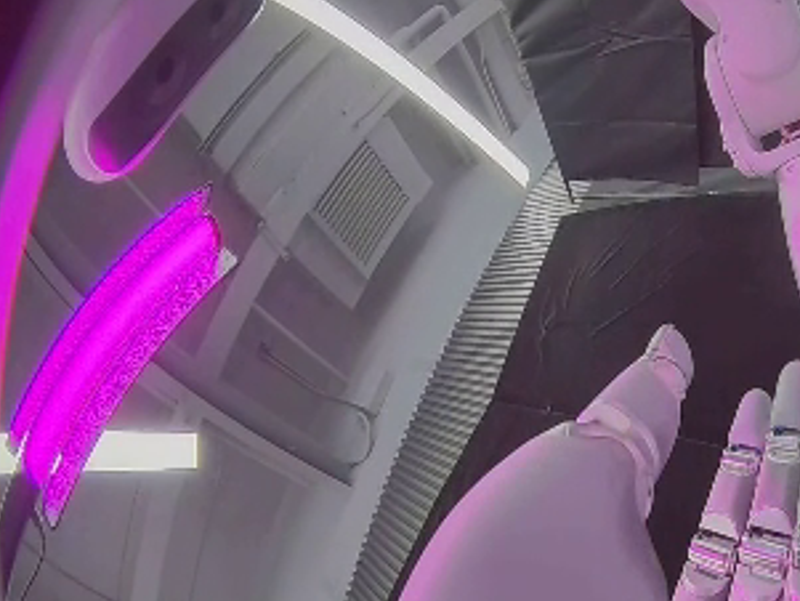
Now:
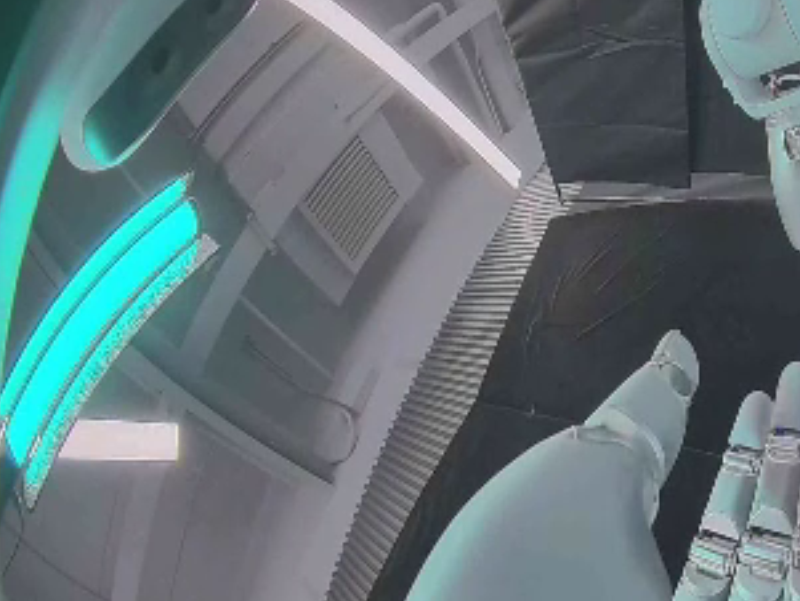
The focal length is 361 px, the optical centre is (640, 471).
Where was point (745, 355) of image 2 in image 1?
[752, 351]
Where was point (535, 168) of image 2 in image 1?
[544, 167]
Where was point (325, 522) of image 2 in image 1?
[343, 523]
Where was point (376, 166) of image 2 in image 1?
[385, 170]
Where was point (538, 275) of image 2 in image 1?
[550, 273]
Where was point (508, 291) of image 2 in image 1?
[521, 290]
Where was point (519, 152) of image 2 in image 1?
[528, 151]
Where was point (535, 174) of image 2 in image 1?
[544, 172]
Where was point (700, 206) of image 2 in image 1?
[709, 200]
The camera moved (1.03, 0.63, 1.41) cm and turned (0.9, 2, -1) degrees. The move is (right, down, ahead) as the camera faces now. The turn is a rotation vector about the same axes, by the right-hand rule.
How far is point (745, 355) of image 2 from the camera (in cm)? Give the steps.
Match in image 1: (752, 351)
Lens distortion: too large to triangulate
Depth by eye ≈ 84.0 cm
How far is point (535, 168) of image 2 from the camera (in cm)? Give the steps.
Match in image 1: (544, 167)
Lens distortion: too large to triangulate
Depth by eye ≈ 172.7 cm
